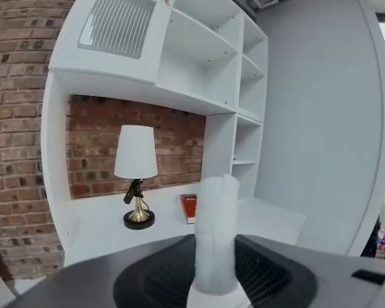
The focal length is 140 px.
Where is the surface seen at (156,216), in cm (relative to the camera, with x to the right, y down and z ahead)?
(-16.8, 27.7, 59.2)

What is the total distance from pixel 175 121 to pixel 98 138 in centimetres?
41.2

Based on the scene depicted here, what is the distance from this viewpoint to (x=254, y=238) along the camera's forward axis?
8.5 cm

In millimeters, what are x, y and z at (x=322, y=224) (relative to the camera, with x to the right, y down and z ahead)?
(949, 518, 685)

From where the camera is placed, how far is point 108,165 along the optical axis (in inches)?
25.25

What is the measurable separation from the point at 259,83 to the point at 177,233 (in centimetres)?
98.1

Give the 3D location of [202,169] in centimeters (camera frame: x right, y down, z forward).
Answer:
(6.2, 9.5, 86.2)

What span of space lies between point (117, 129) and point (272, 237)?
837 millimetres

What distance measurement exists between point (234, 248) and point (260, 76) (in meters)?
1.02

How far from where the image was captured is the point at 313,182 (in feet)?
2.57

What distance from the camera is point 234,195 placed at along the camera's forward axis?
0.10 meters

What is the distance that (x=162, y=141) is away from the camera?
788 millimetres

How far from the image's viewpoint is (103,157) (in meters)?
0.62

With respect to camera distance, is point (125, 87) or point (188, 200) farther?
point (188, 200)

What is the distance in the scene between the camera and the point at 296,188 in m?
0.88

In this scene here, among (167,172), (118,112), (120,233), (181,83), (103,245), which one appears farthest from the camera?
(167,172)

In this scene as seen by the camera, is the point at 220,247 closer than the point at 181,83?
Yes

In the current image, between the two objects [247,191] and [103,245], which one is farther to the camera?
[247,191]

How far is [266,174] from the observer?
110.9 centimetres

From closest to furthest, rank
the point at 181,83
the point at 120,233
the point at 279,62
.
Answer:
the point at 120,233
the point at 181,83
the point at 279,62

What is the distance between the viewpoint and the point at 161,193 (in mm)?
734

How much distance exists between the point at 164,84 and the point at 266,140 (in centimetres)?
101.4

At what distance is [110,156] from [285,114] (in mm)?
1244
